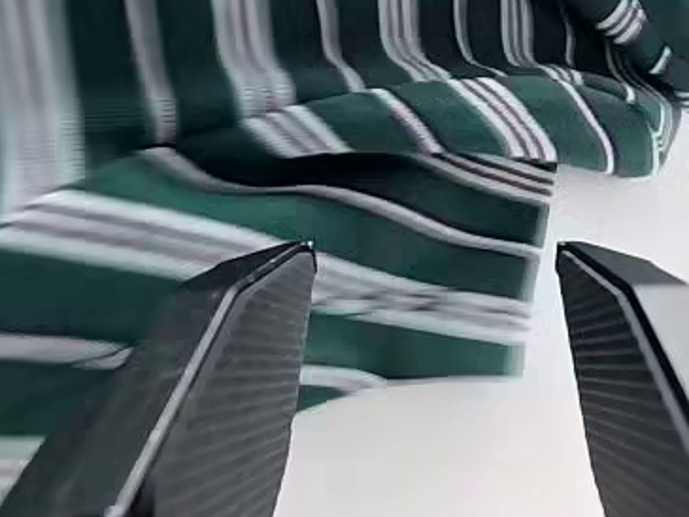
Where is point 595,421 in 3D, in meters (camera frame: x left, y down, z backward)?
(-0.036, 0.024, -0.079)

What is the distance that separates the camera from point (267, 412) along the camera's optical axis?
3.30 inches

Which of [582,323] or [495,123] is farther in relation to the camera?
[495,123]

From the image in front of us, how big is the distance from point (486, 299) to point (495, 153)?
0.041 m

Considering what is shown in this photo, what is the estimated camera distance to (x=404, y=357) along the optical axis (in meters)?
0.150

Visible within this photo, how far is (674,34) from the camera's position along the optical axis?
0.569 ft

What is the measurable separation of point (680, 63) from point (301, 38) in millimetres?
131

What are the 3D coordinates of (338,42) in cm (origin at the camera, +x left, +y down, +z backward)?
(0.1, -5.4, -14.3)

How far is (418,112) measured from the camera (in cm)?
14.0

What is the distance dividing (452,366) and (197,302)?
9.5 centimetres

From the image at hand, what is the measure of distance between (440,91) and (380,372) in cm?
7.4

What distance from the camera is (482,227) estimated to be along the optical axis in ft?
0.505

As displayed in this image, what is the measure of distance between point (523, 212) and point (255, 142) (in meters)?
0.076

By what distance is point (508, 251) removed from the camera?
0.157 meters

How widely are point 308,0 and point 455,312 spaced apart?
8.8 cm

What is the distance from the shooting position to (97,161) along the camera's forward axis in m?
0.125

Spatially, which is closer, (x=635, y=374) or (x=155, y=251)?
(x=635, y=374)

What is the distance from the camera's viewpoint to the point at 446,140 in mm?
144

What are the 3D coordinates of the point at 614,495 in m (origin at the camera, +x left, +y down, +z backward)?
(-0.035, 0.031, -0.072)

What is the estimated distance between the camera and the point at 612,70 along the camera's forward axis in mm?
176

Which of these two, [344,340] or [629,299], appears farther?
[344,340]
